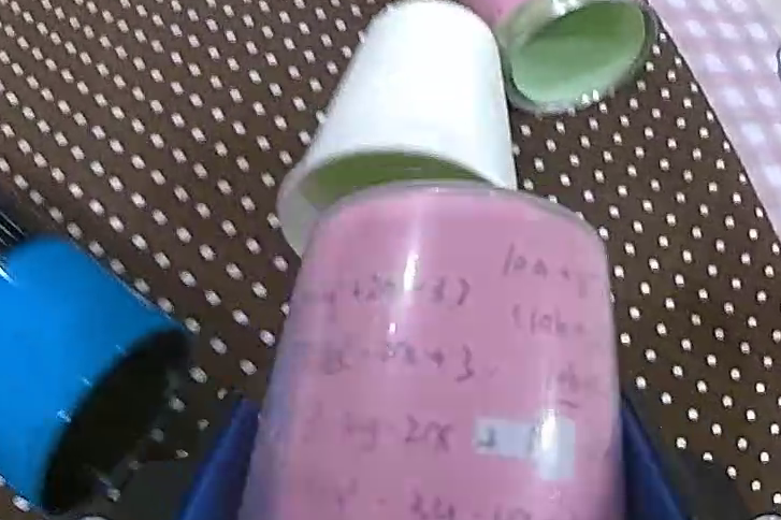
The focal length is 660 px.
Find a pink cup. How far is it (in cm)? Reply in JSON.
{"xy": [435, 478], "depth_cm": 8.6}
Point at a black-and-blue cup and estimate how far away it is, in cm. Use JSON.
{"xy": [30, 347], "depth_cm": 13.2}
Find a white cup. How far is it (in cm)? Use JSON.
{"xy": [418, 104], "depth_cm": 18.2}
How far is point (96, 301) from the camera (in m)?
0.15
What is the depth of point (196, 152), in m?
0.24
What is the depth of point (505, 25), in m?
0.24
